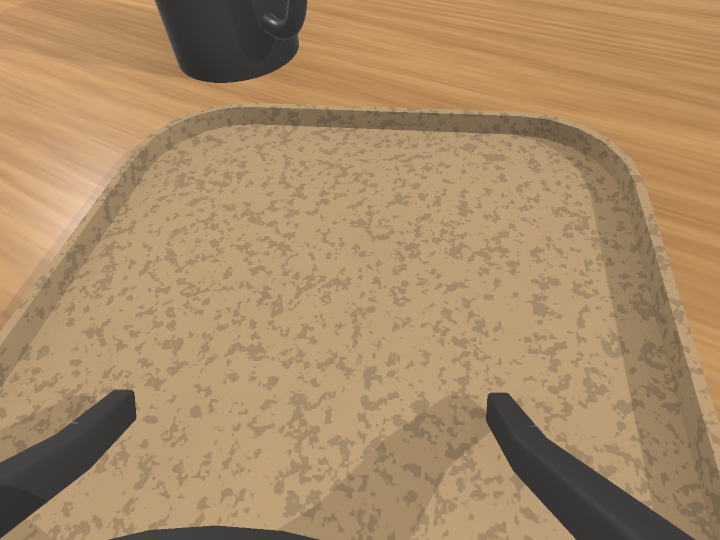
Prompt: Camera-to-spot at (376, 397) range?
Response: 15.4 cm or so.

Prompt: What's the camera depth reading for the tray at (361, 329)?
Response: Roughly 17.1 cm from the viewpoint.

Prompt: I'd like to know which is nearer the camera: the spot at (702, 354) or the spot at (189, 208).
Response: The spot at (702, 354), it seems.

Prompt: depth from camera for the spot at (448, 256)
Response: Its depth is about 18.9 cm.

